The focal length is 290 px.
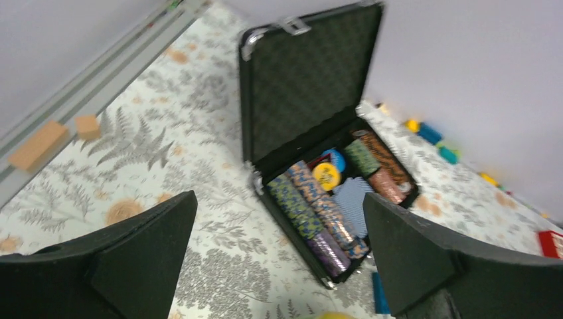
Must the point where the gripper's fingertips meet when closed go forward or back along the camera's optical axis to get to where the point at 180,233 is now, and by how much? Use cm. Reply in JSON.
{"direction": "back", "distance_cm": 2.4}

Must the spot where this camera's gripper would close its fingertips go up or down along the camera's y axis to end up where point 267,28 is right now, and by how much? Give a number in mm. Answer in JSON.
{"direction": "up", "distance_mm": 170}

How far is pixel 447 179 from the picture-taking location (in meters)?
0.679

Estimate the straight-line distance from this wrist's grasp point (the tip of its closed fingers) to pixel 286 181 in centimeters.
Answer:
29.8

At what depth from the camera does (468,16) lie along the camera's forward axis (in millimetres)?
492

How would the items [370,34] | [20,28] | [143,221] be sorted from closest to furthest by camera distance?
[143,221] → [20,28] → [370,34]

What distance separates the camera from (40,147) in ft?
1.236

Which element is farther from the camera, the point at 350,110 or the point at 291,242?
the point at 350,110

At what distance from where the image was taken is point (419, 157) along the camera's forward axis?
26.48 inches

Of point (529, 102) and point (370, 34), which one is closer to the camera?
point (370, 34)

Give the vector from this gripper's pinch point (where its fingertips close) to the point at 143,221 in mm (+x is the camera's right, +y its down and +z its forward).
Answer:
(-46, 2, -51)

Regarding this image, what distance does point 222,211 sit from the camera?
1.432 ft

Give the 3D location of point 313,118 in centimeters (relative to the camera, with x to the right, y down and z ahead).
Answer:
(5.3, -7.8, 50.7)

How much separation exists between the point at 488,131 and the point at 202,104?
643 millimetres

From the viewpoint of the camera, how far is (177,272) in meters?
0.124

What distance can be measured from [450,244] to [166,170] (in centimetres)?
41.3

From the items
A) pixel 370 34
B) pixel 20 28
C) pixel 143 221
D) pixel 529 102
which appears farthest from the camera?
pixel 529 102

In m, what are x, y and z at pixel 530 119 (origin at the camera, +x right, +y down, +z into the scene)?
(0.527, -0.091, 0.601)

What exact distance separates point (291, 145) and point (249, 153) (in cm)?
9.8

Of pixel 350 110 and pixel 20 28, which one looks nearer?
pixel 20 28

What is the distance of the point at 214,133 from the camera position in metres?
0.487

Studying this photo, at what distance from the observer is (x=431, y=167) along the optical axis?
675mm

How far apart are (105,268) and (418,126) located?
75.0 cm

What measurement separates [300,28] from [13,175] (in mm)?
399

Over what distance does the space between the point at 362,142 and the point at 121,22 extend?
0.487 metres

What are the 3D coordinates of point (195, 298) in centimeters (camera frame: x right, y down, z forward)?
(-11.5, 17.9, 37.4)

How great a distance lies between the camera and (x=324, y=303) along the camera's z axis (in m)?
0.439
